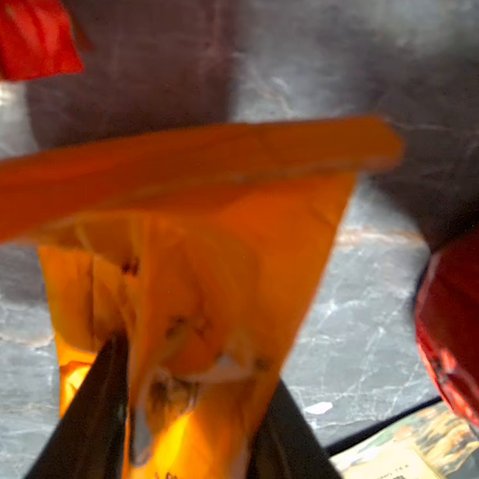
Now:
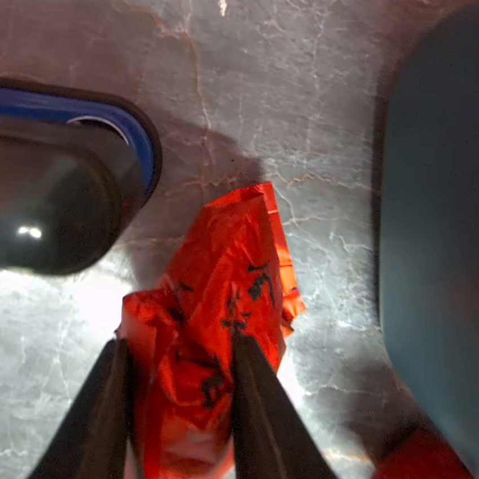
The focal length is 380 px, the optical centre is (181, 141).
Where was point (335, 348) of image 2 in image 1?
[402, 36]
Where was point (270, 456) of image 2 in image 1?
on the gripper
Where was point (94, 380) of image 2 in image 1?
on the gripper
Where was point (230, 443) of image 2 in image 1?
moved
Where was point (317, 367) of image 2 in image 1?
[356, 80]
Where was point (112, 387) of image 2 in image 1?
on the gripper
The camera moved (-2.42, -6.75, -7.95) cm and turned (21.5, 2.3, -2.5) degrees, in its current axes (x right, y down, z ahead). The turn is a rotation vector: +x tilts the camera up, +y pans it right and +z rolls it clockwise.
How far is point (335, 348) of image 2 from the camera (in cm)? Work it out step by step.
Same point in image 1: (402, 36)
Lens distortion: small, but non-square pixels can throw off triangulation
Depth ≈ 15.3 cm
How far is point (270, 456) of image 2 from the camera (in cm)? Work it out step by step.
Same point in image 1: it moves with the camera, so can't triangulate
Depth ≈ 6.1 cm
